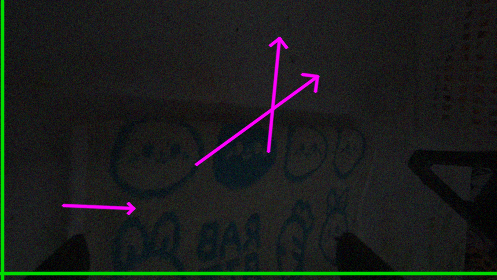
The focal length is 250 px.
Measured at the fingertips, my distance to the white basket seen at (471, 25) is 34 centimeters.
